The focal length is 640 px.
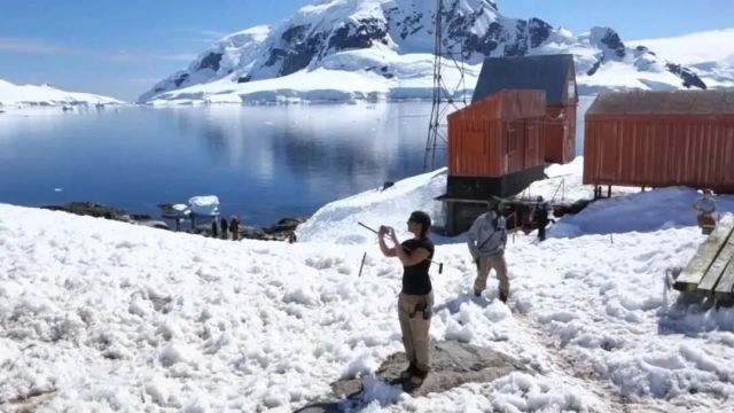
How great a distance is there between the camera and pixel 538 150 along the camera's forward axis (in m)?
32.6

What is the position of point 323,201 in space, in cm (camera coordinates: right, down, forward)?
(-369, -44, 5512)

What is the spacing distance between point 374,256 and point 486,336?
395 centimetres

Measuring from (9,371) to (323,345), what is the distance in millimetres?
3756

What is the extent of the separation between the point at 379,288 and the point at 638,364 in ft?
13.6

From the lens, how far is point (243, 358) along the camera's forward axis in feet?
26.8

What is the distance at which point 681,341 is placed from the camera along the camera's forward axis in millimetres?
8297

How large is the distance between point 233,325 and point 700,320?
642cm

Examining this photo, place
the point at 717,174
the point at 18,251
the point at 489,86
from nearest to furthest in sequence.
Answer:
1. the point at 18,251
2. the point at 717,174
3. the point at 489,86

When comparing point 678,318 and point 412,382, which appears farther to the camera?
point 678,318

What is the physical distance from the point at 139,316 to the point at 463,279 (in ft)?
19.5

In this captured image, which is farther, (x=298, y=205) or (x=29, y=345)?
(x=298, y=205)

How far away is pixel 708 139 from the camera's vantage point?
73.2ft

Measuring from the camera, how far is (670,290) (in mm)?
10000

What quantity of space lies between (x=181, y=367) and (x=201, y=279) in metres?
2.39

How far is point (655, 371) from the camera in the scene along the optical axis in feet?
24.9

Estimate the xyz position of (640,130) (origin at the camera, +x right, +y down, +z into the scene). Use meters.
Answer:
(9.99, -2.78, 23.44)

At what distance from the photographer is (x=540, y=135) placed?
33188 mm

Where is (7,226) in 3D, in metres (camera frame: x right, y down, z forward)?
(-6.39, 0.36, 11.41)

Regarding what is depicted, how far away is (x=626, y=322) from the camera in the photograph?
9289mm

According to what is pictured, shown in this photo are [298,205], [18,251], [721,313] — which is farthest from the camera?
[298,205]

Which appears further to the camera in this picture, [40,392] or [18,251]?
[18,251]

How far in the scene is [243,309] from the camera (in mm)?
9336
